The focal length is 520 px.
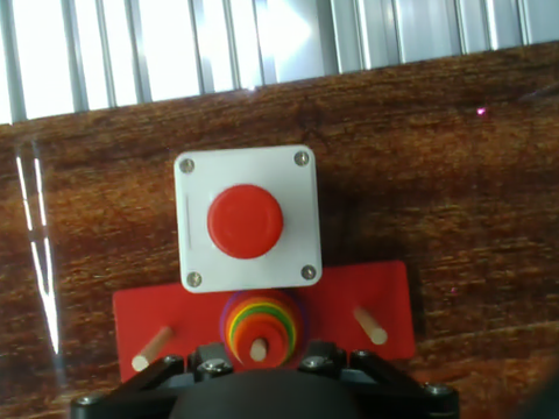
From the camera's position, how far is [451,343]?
1.097 feet

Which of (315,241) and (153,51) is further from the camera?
(153,51)

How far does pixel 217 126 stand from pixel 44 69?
116 mm

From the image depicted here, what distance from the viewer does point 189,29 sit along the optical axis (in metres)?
0.33

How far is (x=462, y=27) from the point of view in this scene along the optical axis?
13.12 inches

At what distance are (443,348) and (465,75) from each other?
17.3cm

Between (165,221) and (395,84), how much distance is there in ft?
0.56

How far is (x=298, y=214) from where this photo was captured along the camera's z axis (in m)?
0.26

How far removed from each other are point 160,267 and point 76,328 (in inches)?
2.58

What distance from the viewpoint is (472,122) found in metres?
0.33

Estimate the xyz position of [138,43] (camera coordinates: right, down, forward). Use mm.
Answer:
(-90, -106, 334)

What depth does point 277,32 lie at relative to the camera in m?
0.33

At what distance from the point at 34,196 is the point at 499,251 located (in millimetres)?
295

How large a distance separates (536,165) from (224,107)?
20.0 cm

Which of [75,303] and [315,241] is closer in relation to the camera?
[315,241]

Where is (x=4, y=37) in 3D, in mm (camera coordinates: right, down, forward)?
(-175, -109, 334)

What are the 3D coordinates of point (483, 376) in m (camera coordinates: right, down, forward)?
(0.129, 0.105, 0.335)

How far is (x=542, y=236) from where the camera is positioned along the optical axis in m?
0.33

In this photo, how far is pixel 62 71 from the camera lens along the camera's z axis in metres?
0.33

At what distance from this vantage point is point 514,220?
0.33 meters
